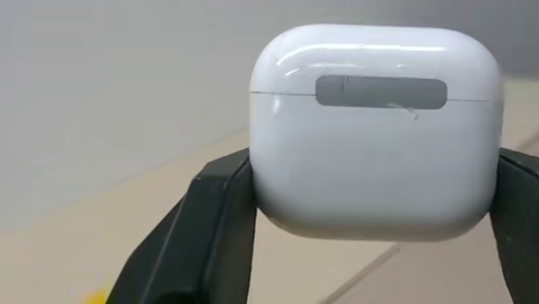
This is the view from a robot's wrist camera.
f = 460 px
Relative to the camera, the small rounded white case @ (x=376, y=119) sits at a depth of 3 inches.
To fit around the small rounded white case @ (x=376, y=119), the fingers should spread 2 inches.
